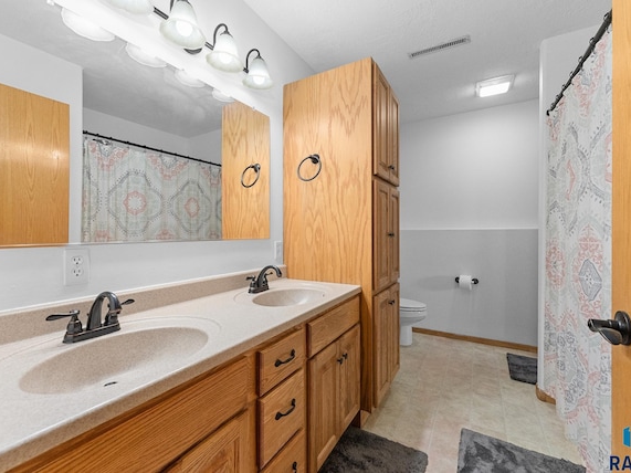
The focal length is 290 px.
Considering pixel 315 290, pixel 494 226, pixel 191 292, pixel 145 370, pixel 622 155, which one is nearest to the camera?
pixel 622 155

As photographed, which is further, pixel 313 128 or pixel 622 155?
pixel 313 128

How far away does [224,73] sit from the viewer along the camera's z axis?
1528 millimetres

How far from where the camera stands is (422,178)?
11.1 feet

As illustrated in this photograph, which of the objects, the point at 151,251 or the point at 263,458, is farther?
the point at 151,251

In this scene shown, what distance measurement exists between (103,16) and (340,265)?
1.50m

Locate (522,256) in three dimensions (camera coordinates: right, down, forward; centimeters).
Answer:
(199, 20, 289)

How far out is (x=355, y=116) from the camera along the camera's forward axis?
5.46 feet

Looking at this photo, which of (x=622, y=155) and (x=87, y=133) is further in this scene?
(x=87, y=133)

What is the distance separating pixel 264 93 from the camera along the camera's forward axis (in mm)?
1789

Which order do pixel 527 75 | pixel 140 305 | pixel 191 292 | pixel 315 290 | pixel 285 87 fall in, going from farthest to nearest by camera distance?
1. pixel 527 75
2. pixel 285 87
3. pixel 315 290
4. pixel 191 292
5. pixel 140 305

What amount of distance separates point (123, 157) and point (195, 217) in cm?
39

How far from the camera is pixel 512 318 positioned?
291cm

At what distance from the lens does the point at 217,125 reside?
150cm

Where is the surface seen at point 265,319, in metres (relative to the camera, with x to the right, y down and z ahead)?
(-0.17, 0.29, 0.99)

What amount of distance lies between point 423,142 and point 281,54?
2.05 m

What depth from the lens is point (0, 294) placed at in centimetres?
78

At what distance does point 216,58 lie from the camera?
139 cm

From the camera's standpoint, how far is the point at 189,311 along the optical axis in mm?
1099

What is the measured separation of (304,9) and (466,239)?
2.57m

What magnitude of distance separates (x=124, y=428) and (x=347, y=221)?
135 cm

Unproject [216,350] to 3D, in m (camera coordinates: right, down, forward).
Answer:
(-0.25, 0.29, 0.72)

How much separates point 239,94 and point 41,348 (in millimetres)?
1432
